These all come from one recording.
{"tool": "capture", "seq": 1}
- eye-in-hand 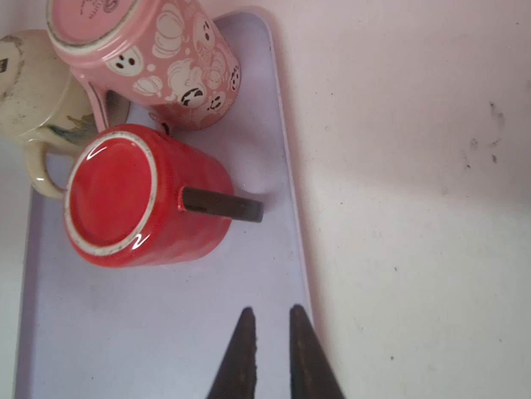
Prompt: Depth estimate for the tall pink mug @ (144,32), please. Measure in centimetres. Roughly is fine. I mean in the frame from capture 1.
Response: 16 centimeters

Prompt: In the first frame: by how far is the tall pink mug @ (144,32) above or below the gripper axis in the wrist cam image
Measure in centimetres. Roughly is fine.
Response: 7 centimeters up

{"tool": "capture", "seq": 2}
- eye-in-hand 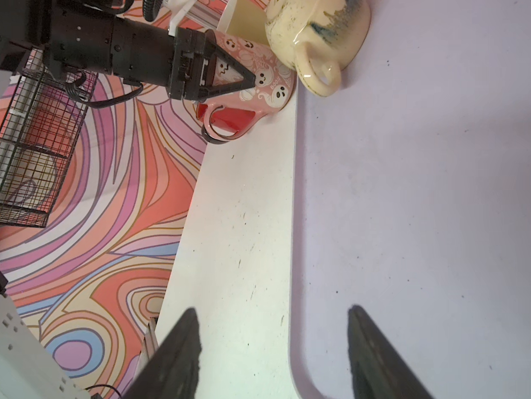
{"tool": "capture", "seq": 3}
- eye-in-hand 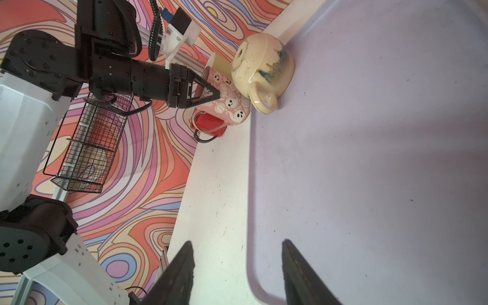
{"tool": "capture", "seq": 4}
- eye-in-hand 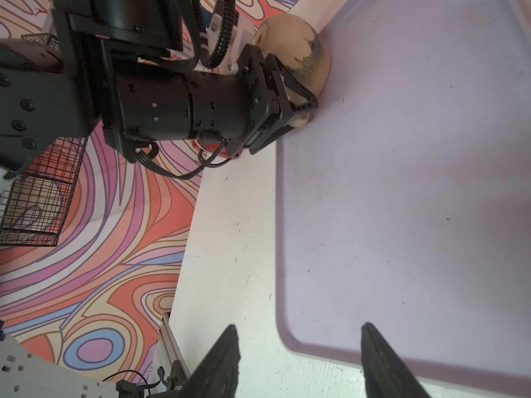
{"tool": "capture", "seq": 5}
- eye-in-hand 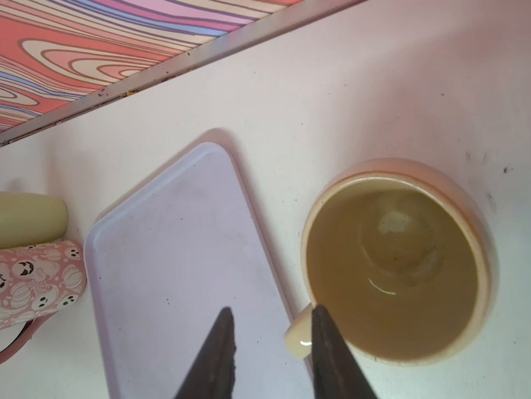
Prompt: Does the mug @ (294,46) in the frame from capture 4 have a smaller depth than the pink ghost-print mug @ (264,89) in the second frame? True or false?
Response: true

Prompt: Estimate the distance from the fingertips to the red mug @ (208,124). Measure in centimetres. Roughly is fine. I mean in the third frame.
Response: 40 centimeters

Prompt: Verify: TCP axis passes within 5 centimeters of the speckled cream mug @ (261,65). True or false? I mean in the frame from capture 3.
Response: false

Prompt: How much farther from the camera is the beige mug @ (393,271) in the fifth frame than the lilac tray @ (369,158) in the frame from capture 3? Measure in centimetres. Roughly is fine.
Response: 5 centimeters

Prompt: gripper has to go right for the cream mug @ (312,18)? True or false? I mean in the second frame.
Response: true

